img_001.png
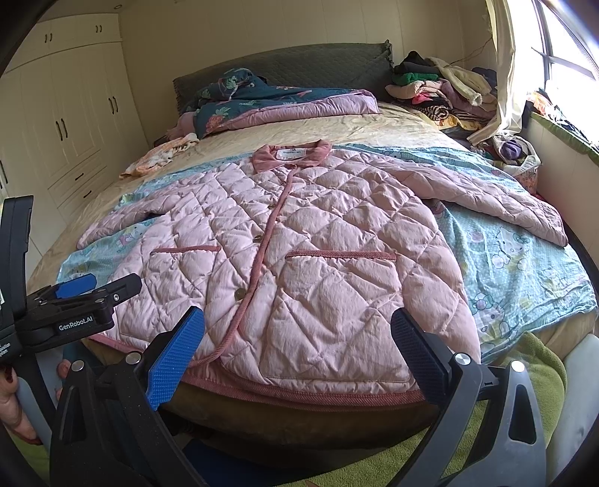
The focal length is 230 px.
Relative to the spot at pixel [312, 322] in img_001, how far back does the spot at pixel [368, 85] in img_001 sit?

Around 142.4cm.

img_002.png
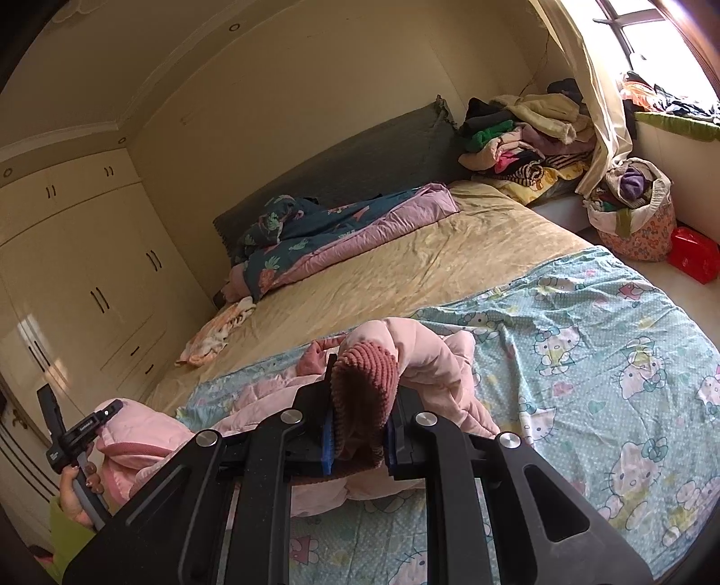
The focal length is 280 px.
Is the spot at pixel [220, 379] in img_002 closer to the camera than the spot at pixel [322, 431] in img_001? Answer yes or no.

No.

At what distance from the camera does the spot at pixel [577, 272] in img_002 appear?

Around 47.6cm.

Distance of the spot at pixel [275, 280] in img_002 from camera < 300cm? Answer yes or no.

Yes.

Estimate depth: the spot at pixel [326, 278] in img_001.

Around 26.5cm.

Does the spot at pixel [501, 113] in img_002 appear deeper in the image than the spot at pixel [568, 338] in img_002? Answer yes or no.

Yes.

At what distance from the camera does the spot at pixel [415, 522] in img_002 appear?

Around 25.5cm.

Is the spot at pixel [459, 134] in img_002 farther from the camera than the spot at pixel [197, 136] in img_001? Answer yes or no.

Yes.

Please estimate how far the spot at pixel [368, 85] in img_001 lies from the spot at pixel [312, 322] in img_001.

Around 218.5cm.

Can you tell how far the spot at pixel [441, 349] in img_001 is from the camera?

Around 7.1cm.

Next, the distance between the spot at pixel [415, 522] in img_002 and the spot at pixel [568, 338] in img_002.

Around 38.1cm.

